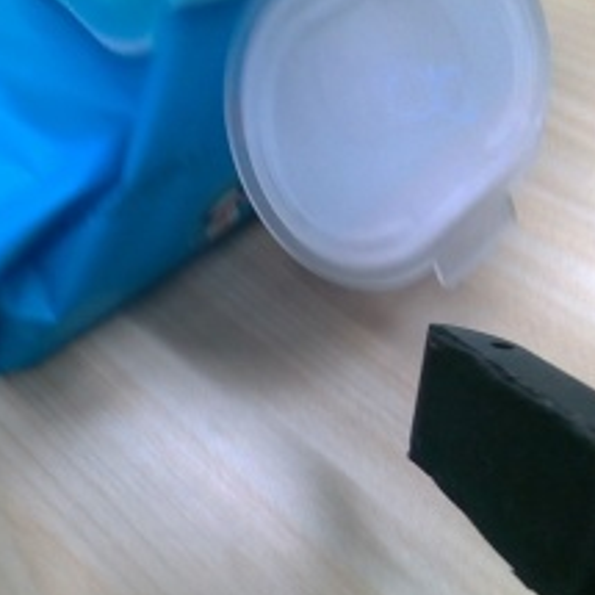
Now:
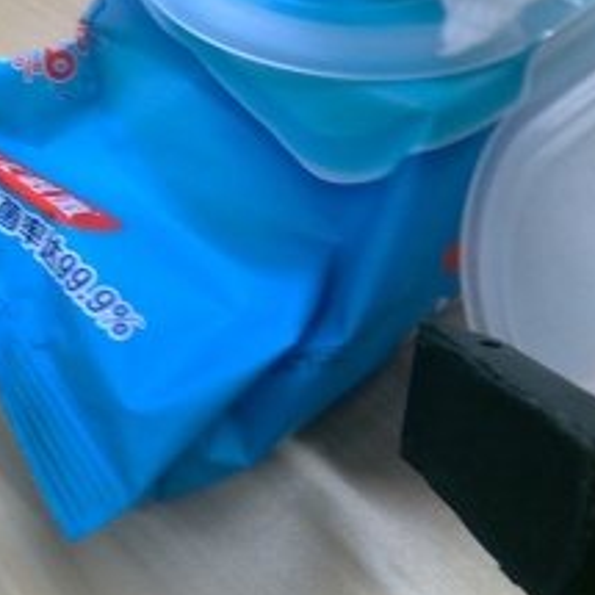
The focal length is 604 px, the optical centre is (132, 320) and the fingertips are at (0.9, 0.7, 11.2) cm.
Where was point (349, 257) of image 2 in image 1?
[133, 118]
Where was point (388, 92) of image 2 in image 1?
out of view
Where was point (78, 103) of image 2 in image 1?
out of view
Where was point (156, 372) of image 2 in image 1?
out of view
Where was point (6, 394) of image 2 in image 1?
out of view
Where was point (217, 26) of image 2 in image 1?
out of view
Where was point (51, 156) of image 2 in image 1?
out of view
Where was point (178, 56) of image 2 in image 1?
out of view
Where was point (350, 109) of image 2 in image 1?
out of view
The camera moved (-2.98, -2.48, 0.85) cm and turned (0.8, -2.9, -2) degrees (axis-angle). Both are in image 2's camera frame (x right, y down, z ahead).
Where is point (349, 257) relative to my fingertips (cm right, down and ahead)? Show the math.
Match in image 1: (133, 118)
Lens distortion: small
Corrected for the turn = (133, 118) rotated by (-0.8, 2.9, 2) degrees = (170, 128)
Shift in x = 170 - 349 = -179 px
Pixels from centre = 170 - 132 = 38 px
Depth = (focal length · move right - pixels from centre · move ahead) / shift = (604 · (-2.98) - 38 · 0.85) / (-179) = (-1799.92 - 32.3) / (-179) = -1832.22 / (-179) = 10.2 cm
Right of the camera = (x - centre x) · depth / focal length = (349 - 132) · 10.2 / 604 = 3.7 cm
Down from the camera = (y - centre y) · depth / focal length = (257 - 320) · 10.2 / 604 = -1.1 cm
Offset = (right, down, depth) - fingertips = (3.7, -1.1, 10.2) - (0.9, 0.7, 11.2) = (2.8, -1.8, -1.0) cm
If I closed now, would that point be between the fingertips? no
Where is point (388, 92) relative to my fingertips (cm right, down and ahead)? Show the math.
Match in image 1: out of view, so can't triangulate
Depth ≈ 9.5 cm
Right of the camera = (x - centre x) · depth / focal length = (388 - 132) · 9.5 / 604 = 4.0 cm
Down from the camera = (y - centre y) · depth / focal length = (92 - 320) · 9.5 / 604 = -3.6 cm
Offset = (right, down, depth) - fingertips = (4.0, -3.6, 9.5) - (0.9, 0.7, 11.2) = (3.1, -4.3, -1.7) cm
If I closed now, would that point be between the fingertips? no
